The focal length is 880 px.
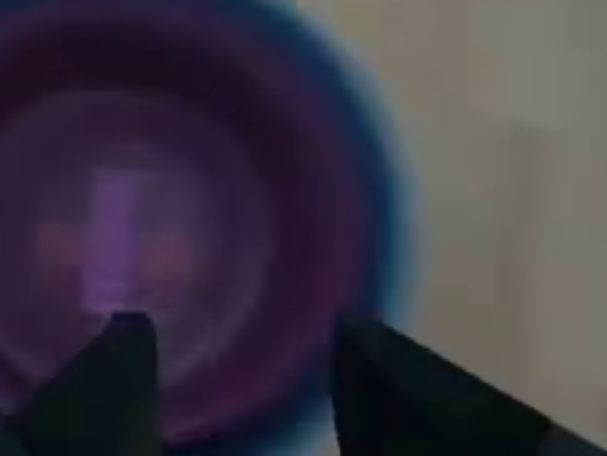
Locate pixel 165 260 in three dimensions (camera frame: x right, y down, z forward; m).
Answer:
(-0.040, 0.009, 0.248)

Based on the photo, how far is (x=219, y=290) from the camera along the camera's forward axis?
24.6cm

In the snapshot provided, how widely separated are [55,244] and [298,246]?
0.068m

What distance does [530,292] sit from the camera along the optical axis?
1.059 ft

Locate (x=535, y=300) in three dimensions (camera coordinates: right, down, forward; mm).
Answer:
(80, 25, 323)

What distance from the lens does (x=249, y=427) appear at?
20.8cm

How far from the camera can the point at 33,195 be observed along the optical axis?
0.789 feet

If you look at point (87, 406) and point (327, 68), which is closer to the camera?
point (87, 406)

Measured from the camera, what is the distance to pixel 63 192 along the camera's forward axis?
24.4cm

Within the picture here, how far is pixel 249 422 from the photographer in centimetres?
20.9

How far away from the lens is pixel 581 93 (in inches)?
13.99

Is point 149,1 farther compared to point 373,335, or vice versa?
point 149,1

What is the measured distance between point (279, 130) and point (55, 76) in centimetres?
6.5

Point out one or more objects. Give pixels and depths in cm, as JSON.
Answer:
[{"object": "purple bowl", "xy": [111, 230], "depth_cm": 24.7}]

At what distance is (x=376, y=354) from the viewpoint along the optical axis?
0.307 ft

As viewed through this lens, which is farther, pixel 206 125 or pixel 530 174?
pixel 530 174

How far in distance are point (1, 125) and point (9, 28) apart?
2.8 cm

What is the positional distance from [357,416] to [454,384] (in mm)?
14
